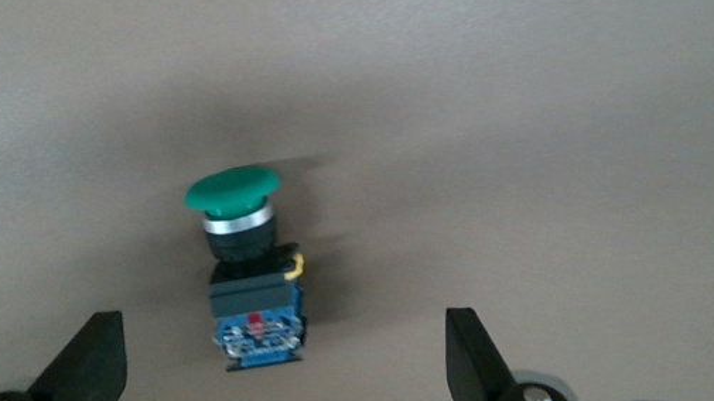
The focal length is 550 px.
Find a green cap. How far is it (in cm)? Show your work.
Pixel: (228, 195)
Endpoints: (186, 203), (278, 184)
Apparent size = sqrt((278 - 186)**2 + (203 - 184)**2) = 94 px
Real size ~ 3.9 cm
Depth = focal length * real size / apparent size = 550 * 3.9 / 94 = 22.8 cm
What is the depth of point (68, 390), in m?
0.116
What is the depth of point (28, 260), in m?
0.253
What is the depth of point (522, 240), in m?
0.245
